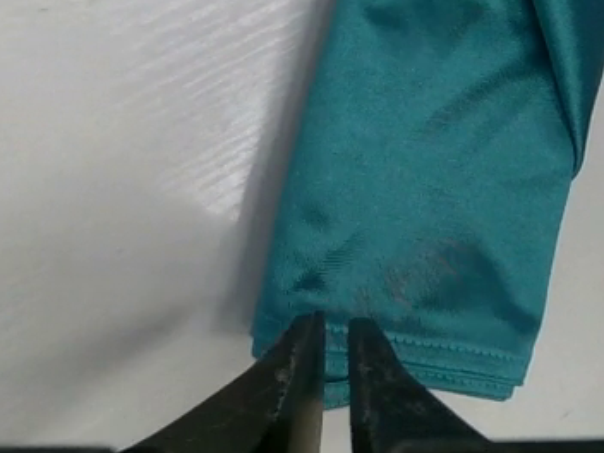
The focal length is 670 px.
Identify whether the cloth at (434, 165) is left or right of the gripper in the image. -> right
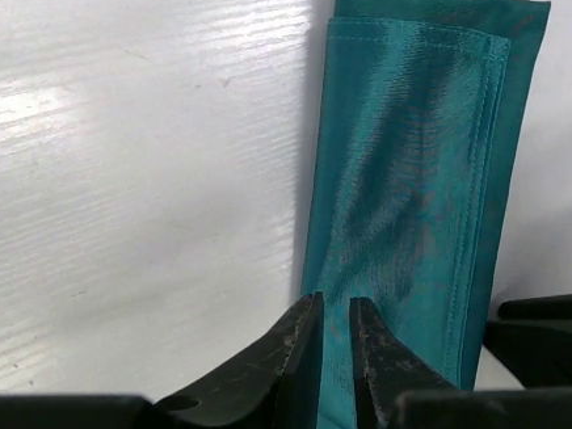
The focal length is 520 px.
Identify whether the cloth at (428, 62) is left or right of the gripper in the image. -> right
